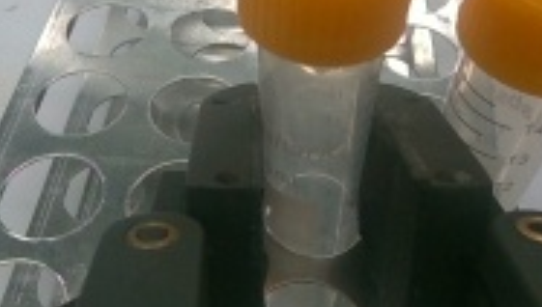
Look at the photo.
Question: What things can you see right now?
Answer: Orange-capped tubes, a metal rack with round holes, dark gripper jaws

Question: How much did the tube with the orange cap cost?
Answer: Can't tell from the photo.

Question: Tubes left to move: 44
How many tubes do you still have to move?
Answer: I still have 44 tubes to move.

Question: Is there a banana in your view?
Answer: No, I don't see a banana.

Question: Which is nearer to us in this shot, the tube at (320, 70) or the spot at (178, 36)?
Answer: The tube at (320, 70).

